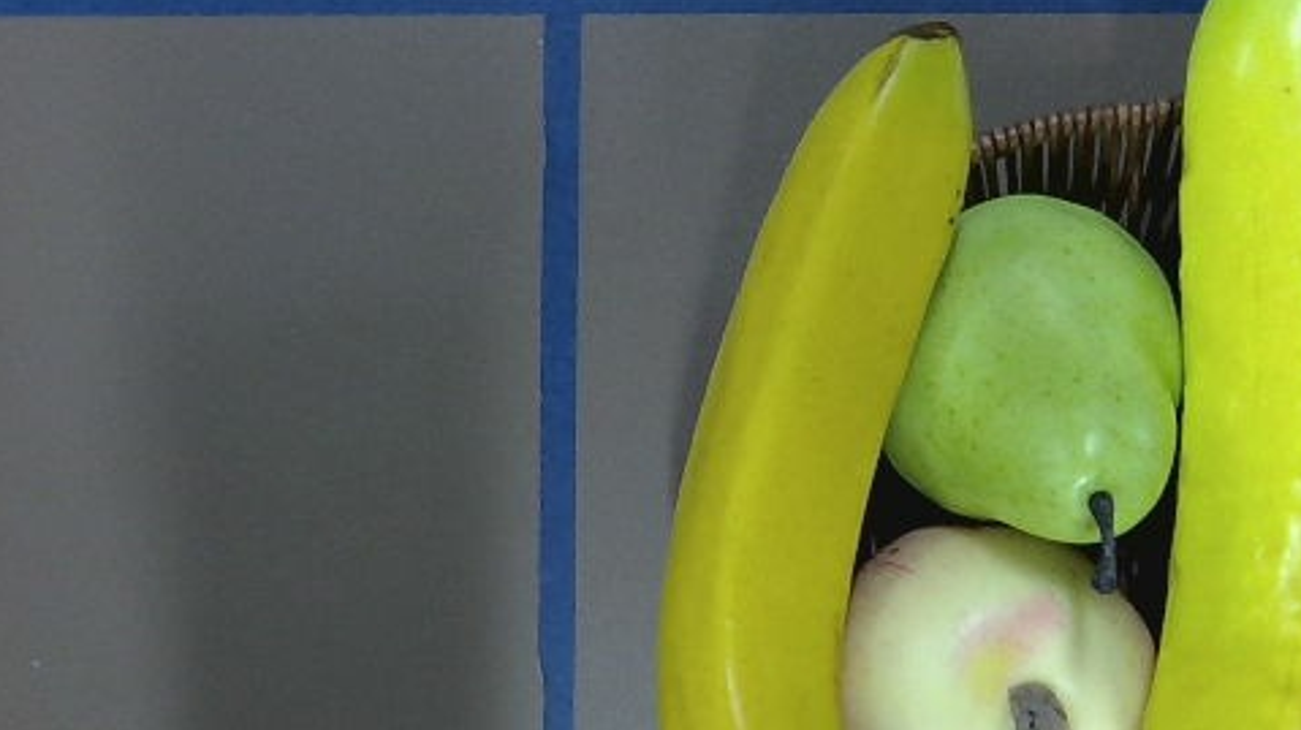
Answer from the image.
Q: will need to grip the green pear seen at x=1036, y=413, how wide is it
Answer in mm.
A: 56
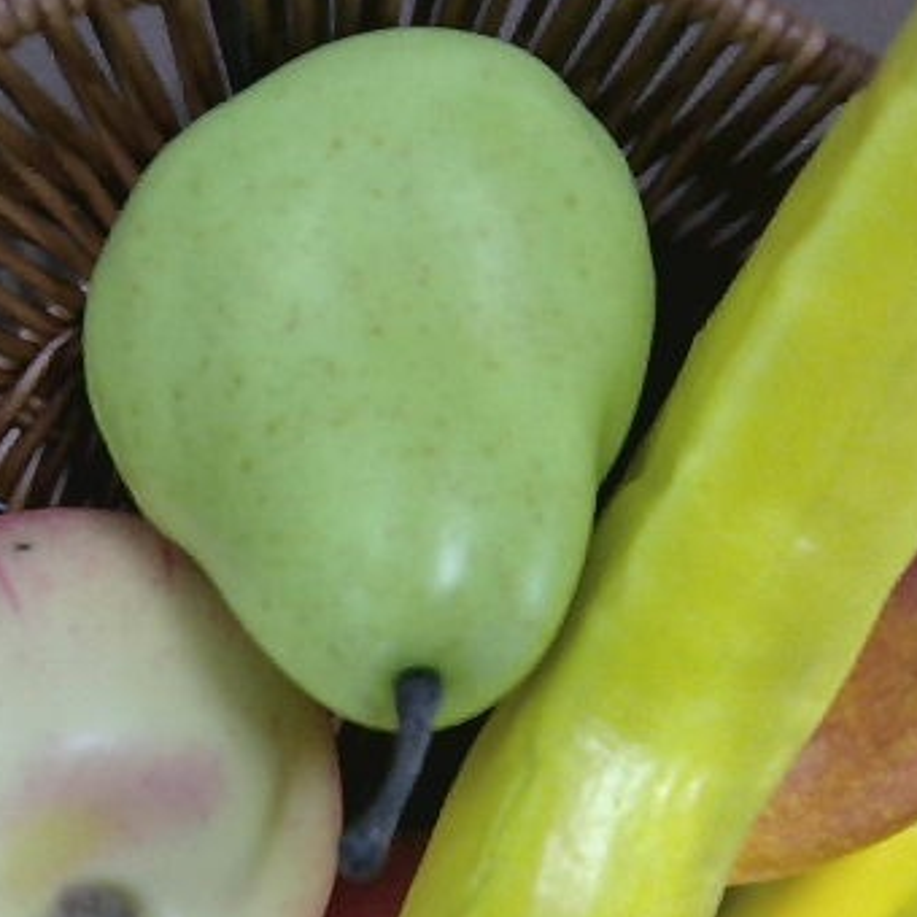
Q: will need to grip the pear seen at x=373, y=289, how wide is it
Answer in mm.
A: 71
